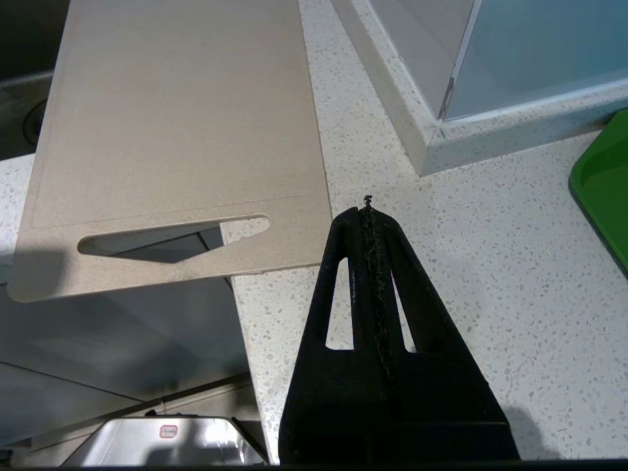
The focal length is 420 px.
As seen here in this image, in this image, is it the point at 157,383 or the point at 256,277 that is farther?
the point at 157,383

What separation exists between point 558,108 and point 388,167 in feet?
0.465

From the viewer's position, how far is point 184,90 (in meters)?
0.408

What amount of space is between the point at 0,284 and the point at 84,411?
29.97 inches

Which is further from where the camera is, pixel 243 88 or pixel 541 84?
pixel 243 88

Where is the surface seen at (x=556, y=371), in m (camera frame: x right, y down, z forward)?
(0.165, 0.093, 0.281)

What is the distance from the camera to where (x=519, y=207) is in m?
0.340

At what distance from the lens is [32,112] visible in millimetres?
715

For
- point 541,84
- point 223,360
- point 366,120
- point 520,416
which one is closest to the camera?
point 520,416

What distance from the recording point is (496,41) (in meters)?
0.261

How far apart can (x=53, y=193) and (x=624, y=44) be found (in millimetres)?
465

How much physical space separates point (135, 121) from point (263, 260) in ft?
0.624

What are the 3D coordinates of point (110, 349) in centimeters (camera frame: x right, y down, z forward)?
(-29.8, 16.7, 61.7)

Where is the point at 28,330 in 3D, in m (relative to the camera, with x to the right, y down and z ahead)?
(-0.322, 0.107, 0.478)

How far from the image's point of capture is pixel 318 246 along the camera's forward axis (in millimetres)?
329

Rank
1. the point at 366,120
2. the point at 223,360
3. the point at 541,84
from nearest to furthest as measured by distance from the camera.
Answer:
the point at 541,84
the point at 366,120
the point at 223,360

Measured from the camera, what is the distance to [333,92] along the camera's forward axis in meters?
0.400

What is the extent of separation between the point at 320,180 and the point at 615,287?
0.241 m

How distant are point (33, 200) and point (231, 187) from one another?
0.558 ft

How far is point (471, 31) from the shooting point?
24.9 centimetres

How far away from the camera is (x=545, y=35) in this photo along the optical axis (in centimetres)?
26.9

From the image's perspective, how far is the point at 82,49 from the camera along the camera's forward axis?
0.440 metres

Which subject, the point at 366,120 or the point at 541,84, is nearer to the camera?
the point at 541,84
